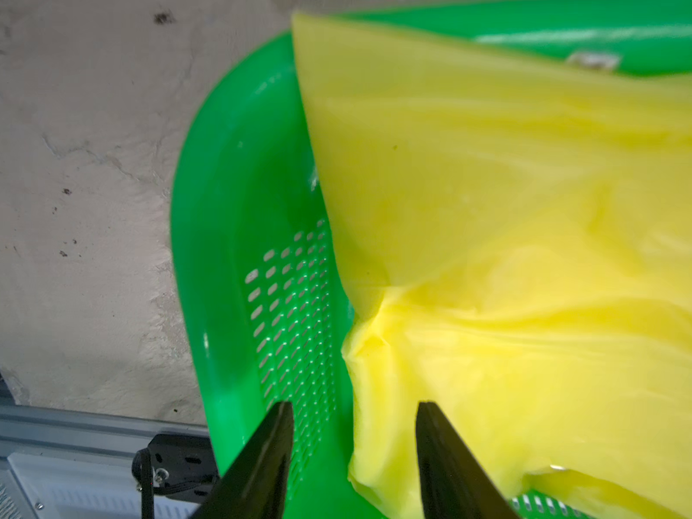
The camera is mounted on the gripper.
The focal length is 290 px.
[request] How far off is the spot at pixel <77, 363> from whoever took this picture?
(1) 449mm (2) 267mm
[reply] (2)
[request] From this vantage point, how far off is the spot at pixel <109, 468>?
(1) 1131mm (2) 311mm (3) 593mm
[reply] (2)
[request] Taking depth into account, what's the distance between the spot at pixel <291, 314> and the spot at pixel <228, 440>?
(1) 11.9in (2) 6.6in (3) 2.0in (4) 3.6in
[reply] (3)
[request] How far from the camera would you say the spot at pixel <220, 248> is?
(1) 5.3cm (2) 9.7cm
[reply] (2)
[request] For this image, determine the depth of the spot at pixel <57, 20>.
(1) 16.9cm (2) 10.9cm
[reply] (1)
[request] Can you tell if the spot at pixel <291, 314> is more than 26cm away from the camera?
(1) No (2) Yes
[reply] (1)
